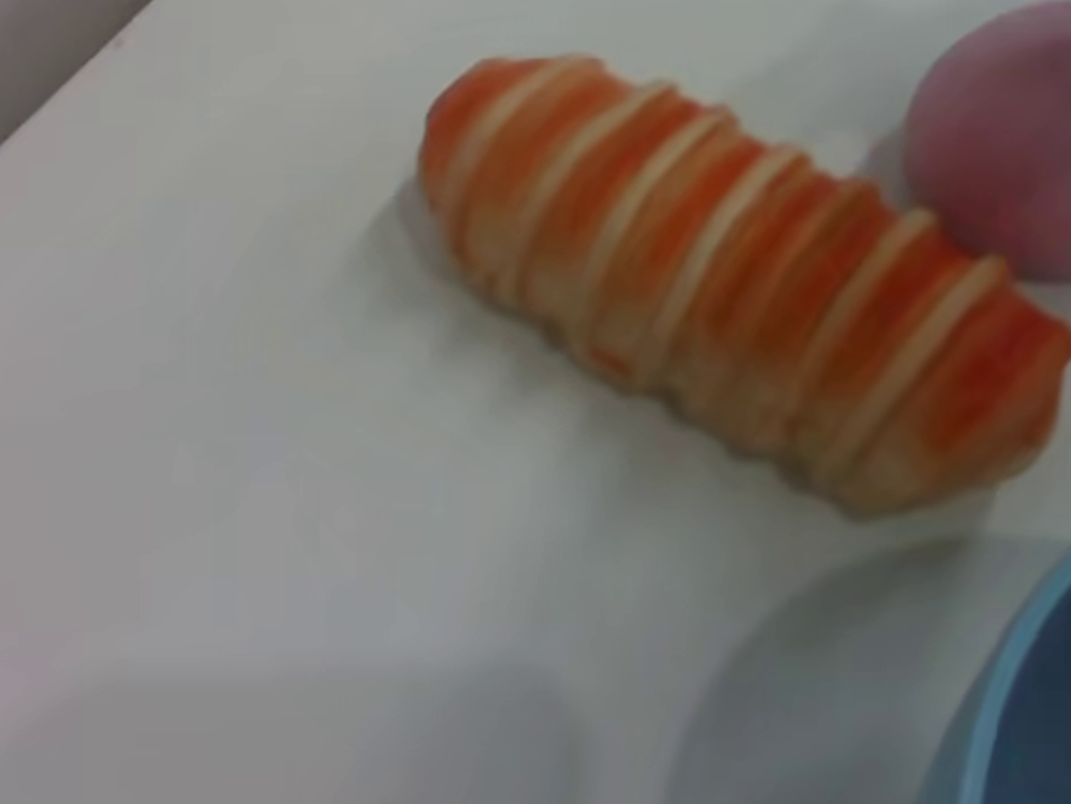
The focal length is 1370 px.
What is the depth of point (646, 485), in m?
0.287
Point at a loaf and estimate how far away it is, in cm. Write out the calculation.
Position in the image: (745, 314)
Opposite edges: (427, 117), (1043, 445)
Apparent size = √((1043 − 427)² + (445 − 117)²) = 698 px
Actual size ≈ 14.4 cm
Depth = focal length × actual size ÷ apparent size = 1370 × 14.4 ÷ 698 = 28.3 cm
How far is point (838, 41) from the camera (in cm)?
35.8
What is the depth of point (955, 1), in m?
0.366
